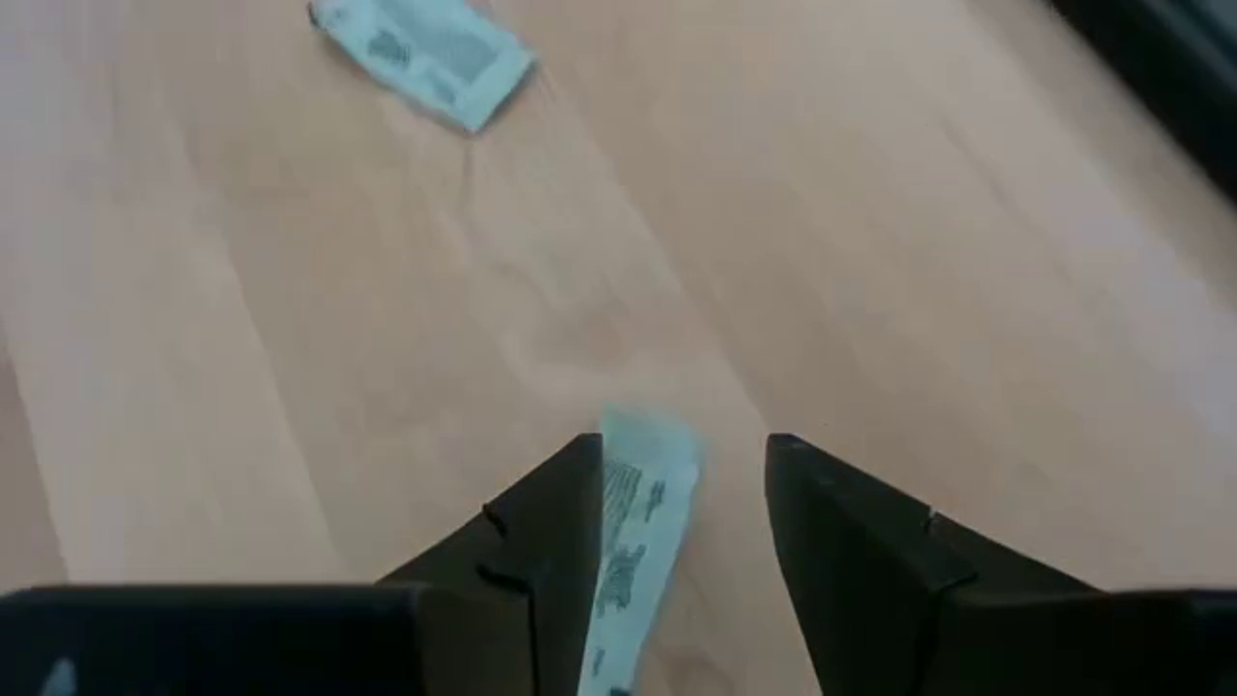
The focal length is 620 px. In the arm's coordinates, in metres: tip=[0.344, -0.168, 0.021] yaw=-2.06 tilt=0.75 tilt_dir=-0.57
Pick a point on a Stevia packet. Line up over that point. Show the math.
Stevia packet: at (634, 521)
Spot straight below the gripper: (658, 484)
Error right in the picture ≈ -0.005 m
Error up in the picture ≈ -0.007 m
Picture right, in the arm's axes = (cos(yaw), sin(yaw)) = (cos(-2.06), sin(-2.06)) = (-0.470, -0.883)
Picture up, in the arm's axes = (-sin(yaw), cos(yaw)) = (0.883, -0.470)
Move = error right · picture right + error up · picture up = -0.005 · (-0.470, -0.883) + (-0.007) · (0.883, -0.470) = (-0.004, 0.008) m
Goal = tip + move = (0.344, -0.168) + (-0.004, 0.008) = (0.340, -0.160) m
Length of the move = √((-0.004)² + 0.008²) = 0.009 m
Already lined up (within 0.02 m)? 0.009 < 0.02, so yes
